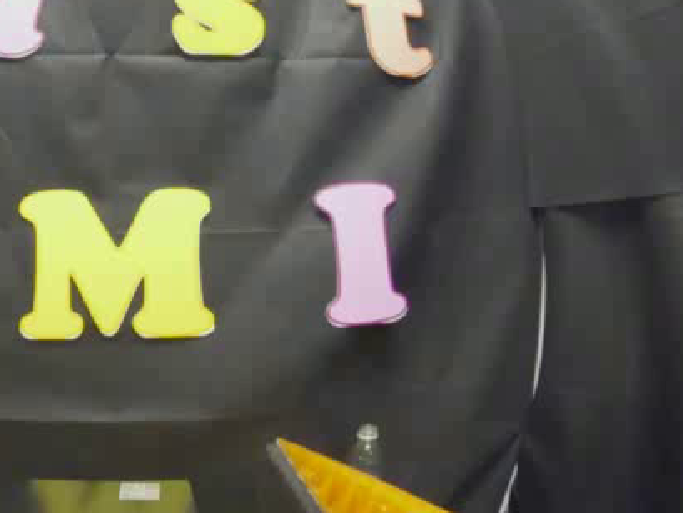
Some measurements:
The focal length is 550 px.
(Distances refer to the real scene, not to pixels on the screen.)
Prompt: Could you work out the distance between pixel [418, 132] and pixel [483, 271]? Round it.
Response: They're about 0.37 m apart.

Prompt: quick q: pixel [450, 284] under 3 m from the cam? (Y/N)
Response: Y

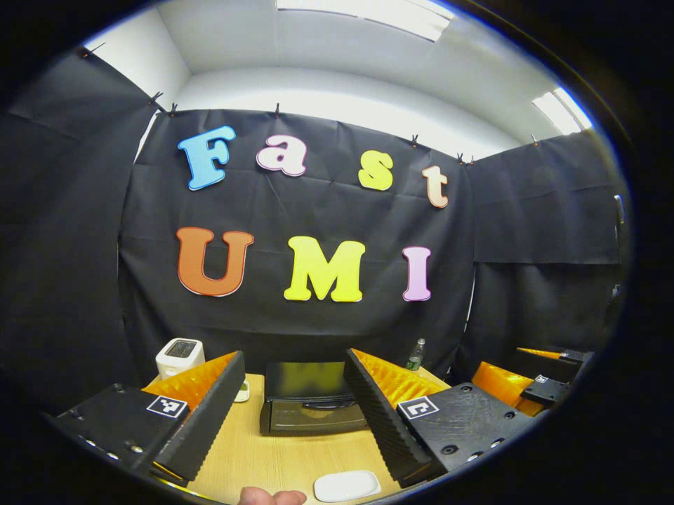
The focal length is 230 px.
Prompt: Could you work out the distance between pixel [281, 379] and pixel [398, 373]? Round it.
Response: They're about 0.45 m apart.

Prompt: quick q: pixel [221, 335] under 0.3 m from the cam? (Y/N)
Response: N

